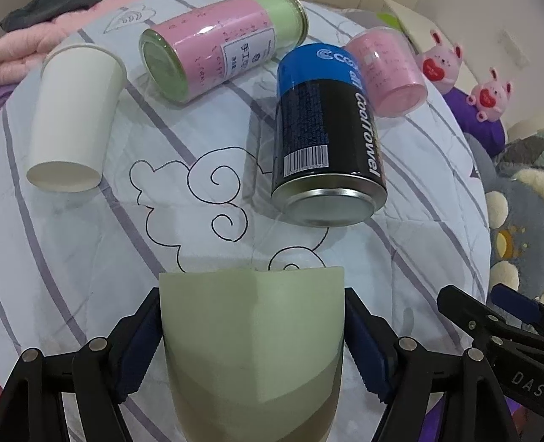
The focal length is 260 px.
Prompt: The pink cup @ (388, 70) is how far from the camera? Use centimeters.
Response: 17.4 centimeters.

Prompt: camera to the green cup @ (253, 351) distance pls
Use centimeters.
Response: 7.3 centimeters.

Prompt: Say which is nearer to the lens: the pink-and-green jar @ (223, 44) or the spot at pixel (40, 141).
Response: The spot at pixel (40, 141).

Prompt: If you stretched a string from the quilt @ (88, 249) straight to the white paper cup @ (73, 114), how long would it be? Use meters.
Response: 0.083 meters.

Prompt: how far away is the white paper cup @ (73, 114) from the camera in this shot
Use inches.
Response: 4.3 inches.

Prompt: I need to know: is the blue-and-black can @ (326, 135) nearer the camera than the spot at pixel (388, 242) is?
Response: Yep.

